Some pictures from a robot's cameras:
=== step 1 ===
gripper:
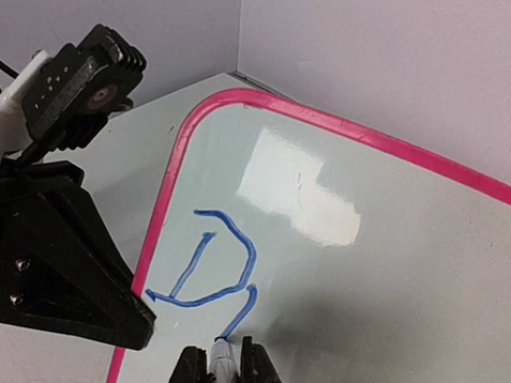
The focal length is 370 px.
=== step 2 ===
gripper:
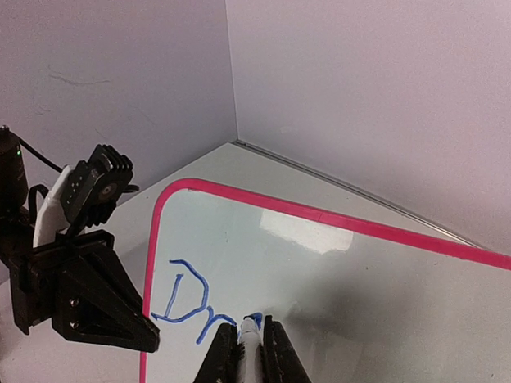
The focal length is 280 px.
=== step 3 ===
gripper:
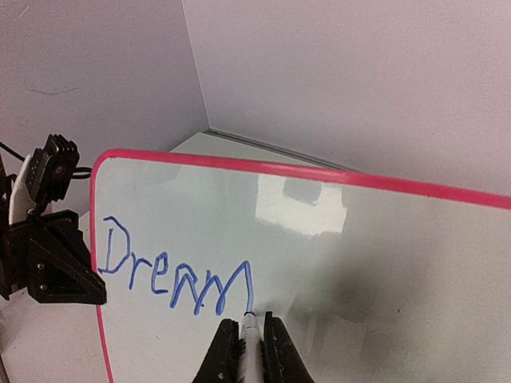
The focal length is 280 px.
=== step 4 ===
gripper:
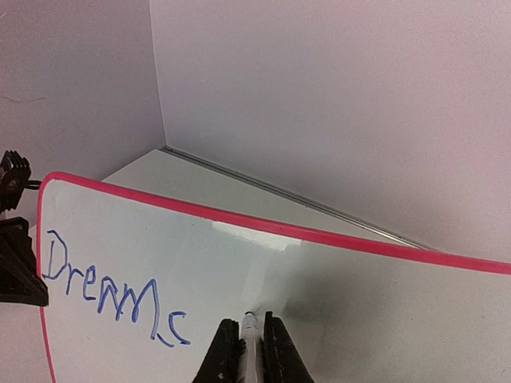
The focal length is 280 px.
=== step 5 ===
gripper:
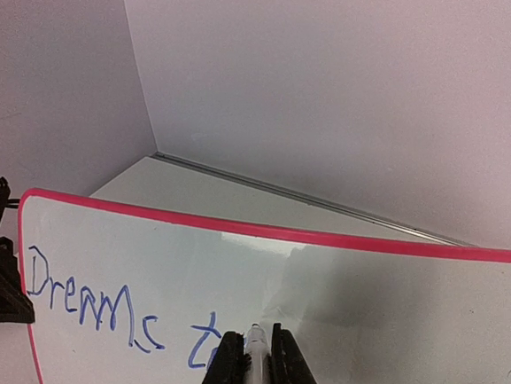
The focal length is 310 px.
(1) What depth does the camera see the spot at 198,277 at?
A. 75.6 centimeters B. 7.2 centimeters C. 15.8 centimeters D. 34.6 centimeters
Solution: C
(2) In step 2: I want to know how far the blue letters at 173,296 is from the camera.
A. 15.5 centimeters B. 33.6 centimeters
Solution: A
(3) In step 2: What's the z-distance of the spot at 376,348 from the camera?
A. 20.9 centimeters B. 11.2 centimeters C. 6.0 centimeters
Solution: B
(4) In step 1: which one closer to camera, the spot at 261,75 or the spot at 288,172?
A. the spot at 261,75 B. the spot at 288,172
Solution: B
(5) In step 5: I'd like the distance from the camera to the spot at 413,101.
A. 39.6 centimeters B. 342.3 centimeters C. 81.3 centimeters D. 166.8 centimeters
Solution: A
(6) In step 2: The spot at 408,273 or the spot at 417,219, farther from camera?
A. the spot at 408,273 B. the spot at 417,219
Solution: B
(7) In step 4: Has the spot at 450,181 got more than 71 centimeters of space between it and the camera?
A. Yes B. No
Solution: B
